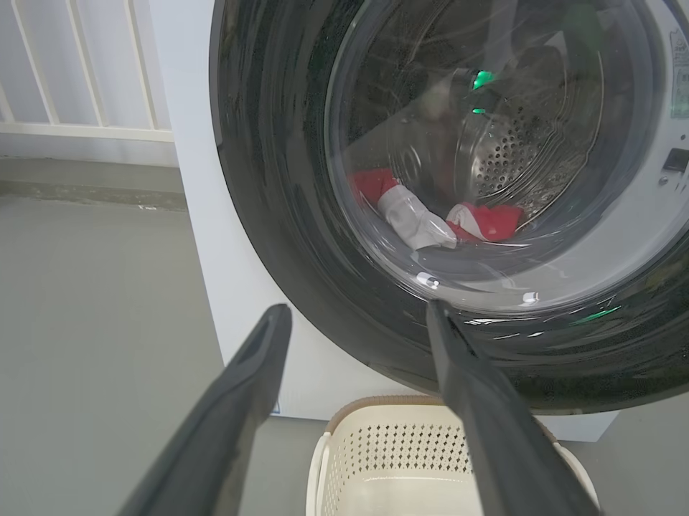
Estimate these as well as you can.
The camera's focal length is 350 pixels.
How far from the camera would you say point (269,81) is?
26.1 cm
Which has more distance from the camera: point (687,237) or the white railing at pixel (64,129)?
the white railing at pixel (64,129)
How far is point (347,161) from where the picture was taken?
34.5 cm
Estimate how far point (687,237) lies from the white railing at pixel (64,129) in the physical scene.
135.1 cm
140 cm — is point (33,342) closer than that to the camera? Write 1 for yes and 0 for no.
1
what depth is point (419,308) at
35.2 cm
